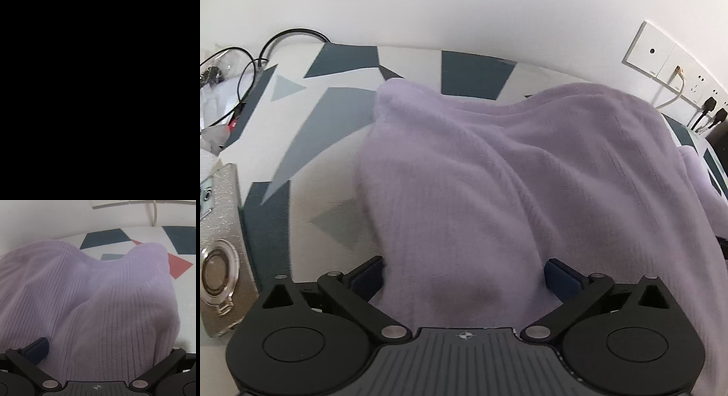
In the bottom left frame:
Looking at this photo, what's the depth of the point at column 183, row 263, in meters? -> 0.209 m
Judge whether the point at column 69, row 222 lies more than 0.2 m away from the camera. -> yep
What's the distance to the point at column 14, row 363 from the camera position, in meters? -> 0.066 m
